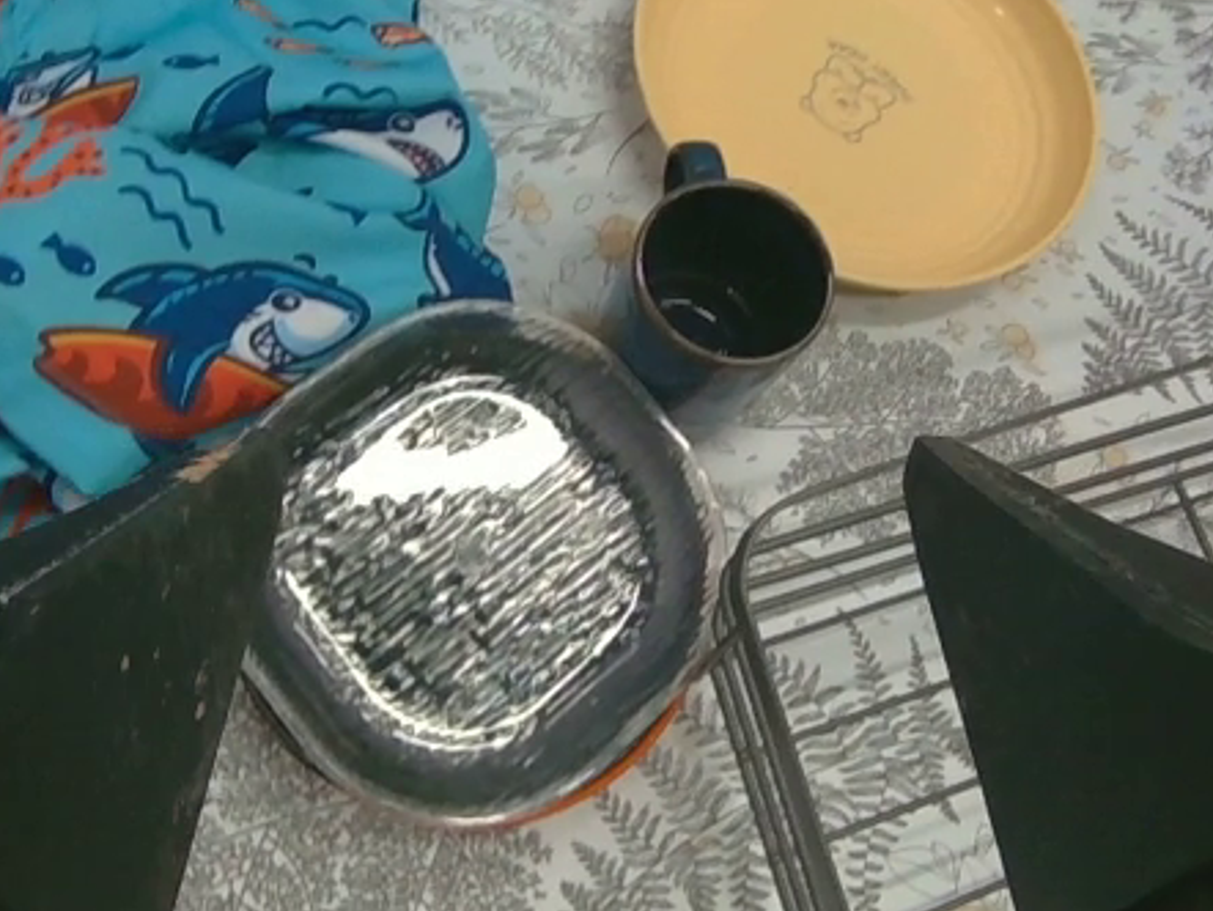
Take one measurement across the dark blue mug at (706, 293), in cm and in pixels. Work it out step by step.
True span ≈ 7.3 cm
Edge pixels: (642, 380), (779, 195)
Span in the image = √((779 - 642)² + (380 - 195)²) = 230 px
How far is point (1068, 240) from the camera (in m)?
0.456
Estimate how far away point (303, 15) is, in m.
0.388
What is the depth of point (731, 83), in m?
0.448
